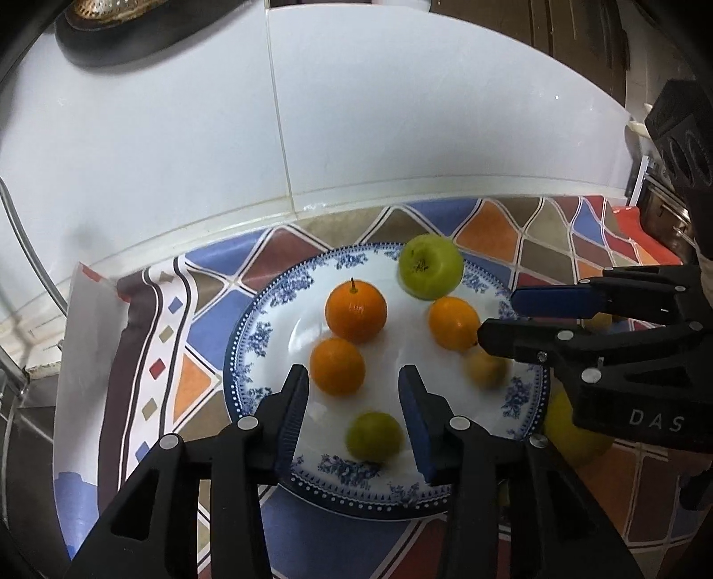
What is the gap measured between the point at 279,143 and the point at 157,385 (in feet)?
0.731

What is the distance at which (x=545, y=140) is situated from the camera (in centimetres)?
25.0

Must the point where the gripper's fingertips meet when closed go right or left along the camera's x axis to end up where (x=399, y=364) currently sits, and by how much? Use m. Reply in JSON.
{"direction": "right", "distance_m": 0.030}

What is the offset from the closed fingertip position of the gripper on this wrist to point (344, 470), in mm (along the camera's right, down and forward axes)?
(-4, 48, -13)

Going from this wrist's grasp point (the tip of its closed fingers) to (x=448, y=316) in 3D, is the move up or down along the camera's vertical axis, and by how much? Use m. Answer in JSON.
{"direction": "up", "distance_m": 0.026}

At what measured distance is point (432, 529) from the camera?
97mm

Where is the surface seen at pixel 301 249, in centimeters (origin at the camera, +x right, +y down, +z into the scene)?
(-4.7, -4.8, 23.9)

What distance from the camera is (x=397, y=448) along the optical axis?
0.125 m

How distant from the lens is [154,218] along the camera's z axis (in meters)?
0.204

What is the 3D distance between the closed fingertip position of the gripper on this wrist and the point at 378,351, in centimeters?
5.1

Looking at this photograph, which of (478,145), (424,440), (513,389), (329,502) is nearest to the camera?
(424,440)

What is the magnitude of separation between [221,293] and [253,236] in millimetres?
61

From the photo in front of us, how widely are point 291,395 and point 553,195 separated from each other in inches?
15.77

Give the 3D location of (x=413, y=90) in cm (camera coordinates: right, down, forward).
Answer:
(5.6, -19.6, 19.3)

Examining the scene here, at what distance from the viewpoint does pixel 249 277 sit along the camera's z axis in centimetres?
24.0

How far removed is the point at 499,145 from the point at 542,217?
0.107 meters

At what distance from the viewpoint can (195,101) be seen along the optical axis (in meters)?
0.150

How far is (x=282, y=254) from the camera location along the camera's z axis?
236mm

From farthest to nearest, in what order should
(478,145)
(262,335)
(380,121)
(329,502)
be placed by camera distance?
(478,145), (380,121), (262,335), (329,502)

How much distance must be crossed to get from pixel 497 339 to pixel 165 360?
23.3cm

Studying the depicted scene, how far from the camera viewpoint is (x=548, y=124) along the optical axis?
23.4 centimetres

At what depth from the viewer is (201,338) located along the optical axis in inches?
7.79

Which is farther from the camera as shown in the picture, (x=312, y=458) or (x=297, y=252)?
(x=297, y=252)

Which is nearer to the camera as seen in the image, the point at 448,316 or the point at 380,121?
the point at 448,316

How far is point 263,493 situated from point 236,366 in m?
0.082

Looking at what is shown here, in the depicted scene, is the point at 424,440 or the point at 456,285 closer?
the point at 424,440

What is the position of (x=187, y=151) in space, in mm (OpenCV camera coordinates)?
(-142, -130, 178)
